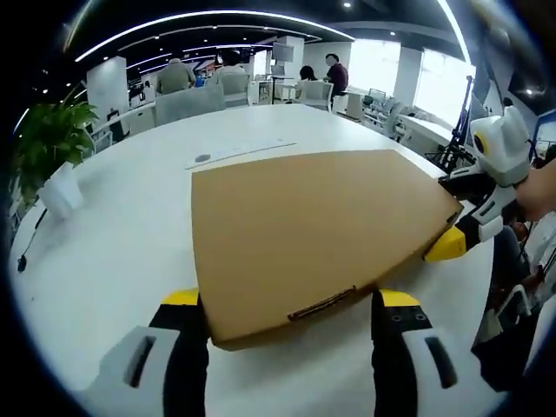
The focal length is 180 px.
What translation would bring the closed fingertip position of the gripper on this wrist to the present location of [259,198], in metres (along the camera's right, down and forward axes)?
(-0.020, -0.061, 0.018)

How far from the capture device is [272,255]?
106 millimetres

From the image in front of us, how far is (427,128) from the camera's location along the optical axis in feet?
4.57

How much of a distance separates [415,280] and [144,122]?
10.728 feet

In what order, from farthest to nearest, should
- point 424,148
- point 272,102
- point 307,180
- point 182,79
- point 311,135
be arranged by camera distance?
point 272,102 → point 424,148 → point 182,79 → point 311,135 → point 307,180

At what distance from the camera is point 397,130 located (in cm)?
207.3

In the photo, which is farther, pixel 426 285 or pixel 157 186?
pixel 157 186

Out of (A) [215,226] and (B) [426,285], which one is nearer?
(A) [215,226]

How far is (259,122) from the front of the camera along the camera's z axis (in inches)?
24.81

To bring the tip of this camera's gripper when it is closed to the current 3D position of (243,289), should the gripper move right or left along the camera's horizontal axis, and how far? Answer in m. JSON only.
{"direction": "left", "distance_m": 0.021}

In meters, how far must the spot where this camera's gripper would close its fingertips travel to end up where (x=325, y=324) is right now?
0.08

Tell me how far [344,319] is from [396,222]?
109mm

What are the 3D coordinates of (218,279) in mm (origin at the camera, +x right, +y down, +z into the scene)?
(-38, 37, 92)

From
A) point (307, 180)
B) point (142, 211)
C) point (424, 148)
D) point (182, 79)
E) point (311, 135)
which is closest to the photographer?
point (307, 180)

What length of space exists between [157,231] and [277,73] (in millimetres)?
3845

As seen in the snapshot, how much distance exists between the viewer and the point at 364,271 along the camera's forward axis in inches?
4.03

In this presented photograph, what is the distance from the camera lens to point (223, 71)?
1733mm

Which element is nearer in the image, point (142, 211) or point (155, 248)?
point (155, 248)

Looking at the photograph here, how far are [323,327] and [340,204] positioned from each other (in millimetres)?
120

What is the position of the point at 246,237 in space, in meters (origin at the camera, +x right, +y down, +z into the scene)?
(-0.027, 0.016, 0.114)

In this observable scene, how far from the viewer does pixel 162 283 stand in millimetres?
169

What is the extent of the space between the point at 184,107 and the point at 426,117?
134.24 inches

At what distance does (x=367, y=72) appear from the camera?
3.73 meters

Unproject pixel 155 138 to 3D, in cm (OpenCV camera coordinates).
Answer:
(-51.8, -28.8, 53.4)

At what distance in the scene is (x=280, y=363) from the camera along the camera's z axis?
125 millimetres

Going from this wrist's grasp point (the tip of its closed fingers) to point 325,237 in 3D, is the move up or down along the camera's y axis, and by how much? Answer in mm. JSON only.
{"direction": "up", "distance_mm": 34}

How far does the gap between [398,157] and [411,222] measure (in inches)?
5.57
